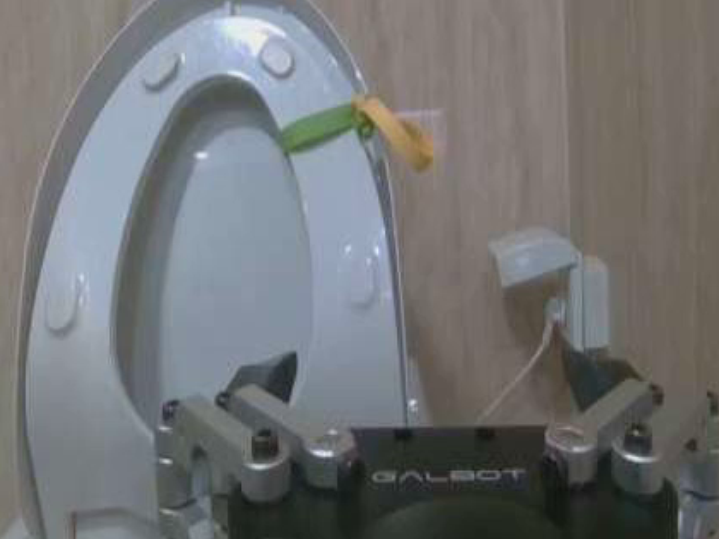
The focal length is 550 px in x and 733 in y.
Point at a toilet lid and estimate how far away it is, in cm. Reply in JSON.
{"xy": [194, 254], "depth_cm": 62.3}
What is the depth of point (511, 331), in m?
0.93
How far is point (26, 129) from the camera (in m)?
0.88
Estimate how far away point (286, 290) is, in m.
0.62
